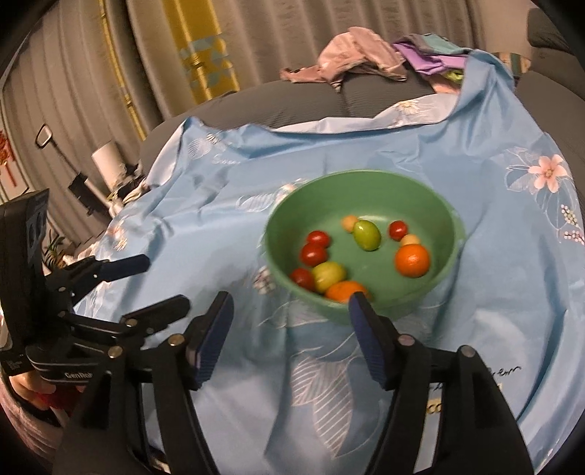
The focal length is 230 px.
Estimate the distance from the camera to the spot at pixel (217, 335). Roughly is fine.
9 cm
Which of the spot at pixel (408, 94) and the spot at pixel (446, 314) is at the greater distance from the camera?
The spot at pixel (408, 94)
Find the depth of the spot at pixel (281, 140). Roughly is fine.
58 cm
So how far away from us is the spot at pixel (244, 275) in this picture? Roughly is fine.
30 cm
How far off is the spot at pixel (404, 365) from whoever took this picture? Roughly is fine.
6 cm
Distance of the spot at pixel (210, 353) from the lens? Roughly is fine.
8 cm
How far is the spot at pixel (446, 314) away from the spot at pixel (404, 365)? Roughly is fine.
18 cm
